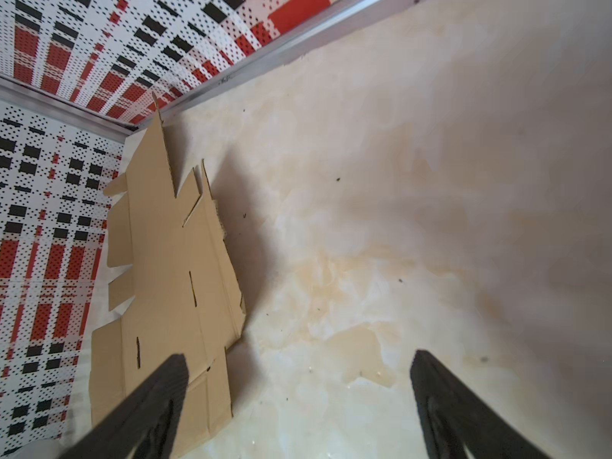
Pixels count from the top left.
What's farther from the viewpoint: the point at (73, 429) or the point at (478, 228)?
the point at (73, 429)
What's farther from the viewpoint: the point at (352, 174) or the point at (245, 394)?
the point at (245, 394)
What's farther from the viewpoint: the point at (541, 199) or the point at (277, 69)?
the point at (277, 69)
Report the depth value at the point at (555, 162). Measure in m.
roughly 0.11 metres
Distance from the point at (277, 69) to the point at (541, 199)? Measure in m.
roughly 0.22 metres
